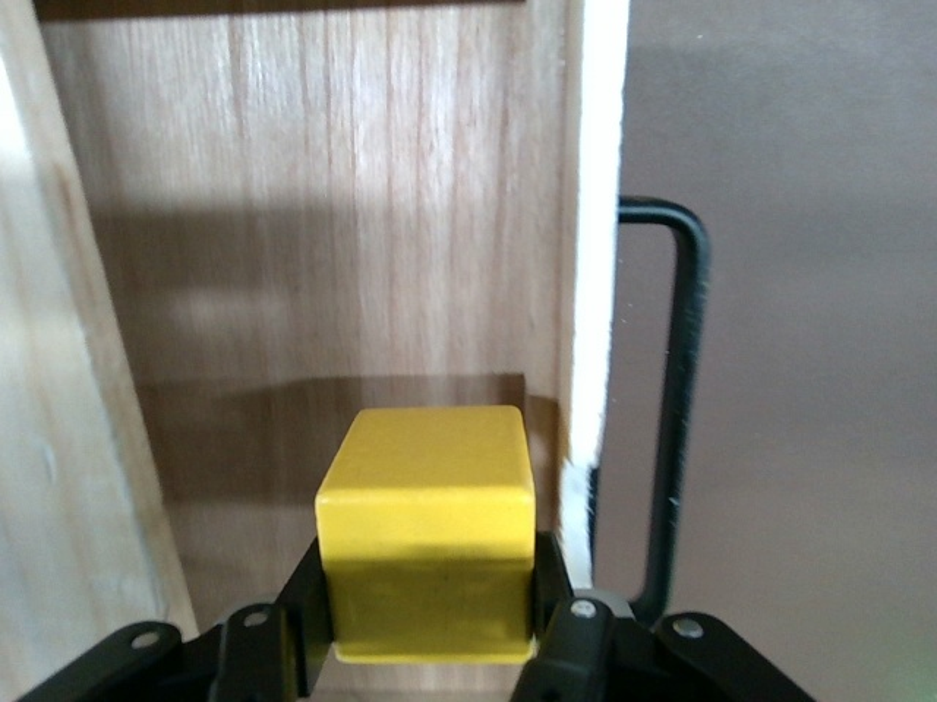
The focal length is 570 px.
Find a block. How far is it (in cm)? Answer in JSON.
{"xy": [428, 528], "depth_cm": 12.7}
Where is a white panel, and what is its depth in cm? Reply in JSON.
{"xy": [599, 236], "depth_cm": 15.7}
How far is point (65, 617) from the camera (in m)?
0.22
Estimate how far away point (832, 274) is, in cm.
30.9
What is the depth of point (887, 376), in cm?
32.6
